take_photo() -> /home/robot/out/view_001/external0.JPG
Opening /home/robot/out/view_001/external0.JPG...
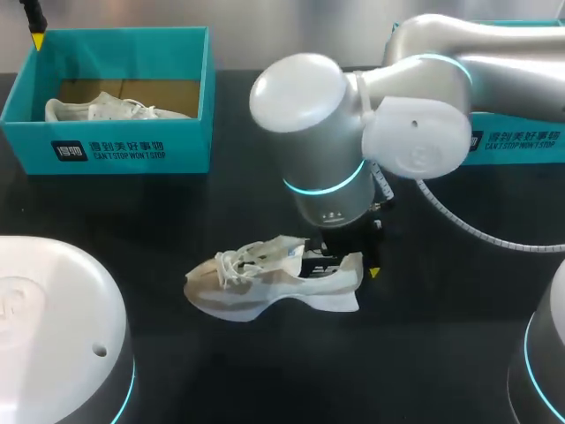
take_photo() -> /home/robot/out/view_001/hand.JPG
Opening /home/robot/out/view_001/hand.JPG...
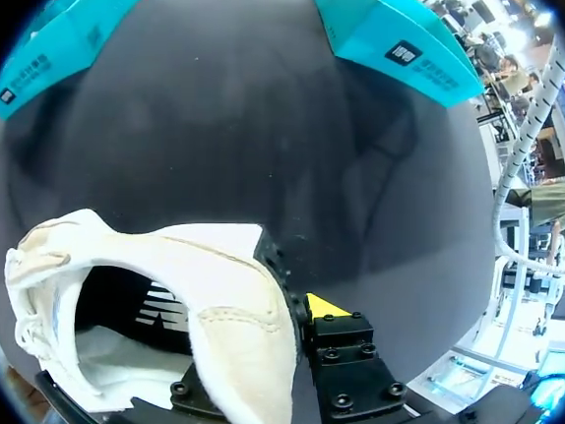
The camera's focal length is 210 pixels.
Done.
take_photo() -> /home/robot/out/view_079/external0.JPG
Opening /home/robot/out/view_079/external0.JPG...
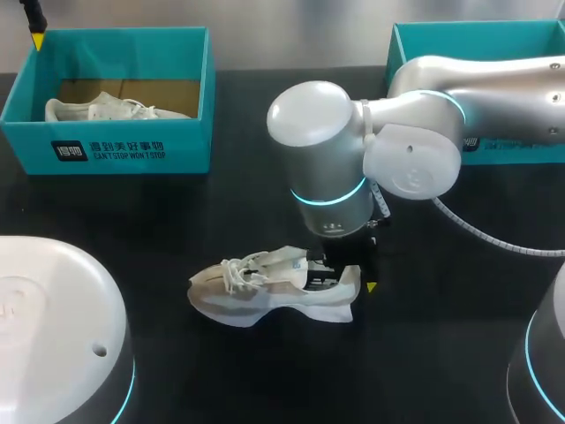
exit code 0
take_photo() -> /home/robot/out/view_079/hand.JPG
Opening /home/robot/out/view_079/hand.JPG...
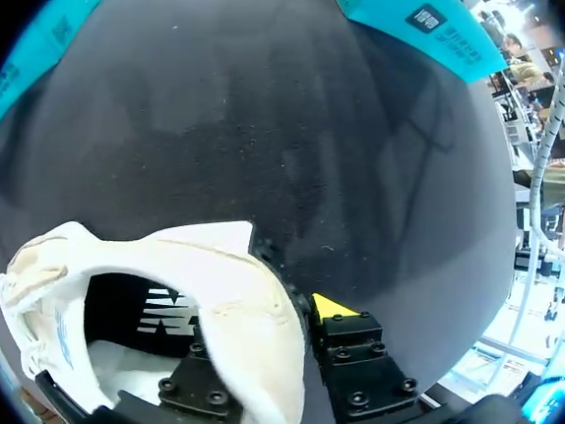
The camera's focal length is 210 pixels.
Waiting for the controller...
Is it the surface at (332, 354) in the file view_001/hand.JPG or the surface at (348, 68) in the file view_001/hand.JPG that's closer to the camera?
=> the surface at (332, 354) in the file view_001/hand.JPG
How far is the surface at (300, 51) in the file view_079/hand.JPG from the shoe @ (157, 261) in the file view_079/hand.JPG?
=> 8.4in
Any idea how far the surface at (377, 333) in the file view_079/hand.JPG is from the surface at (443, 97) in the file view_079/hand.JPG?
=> 14.0in
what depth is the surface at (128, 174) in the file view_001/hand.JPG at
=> 7.1in
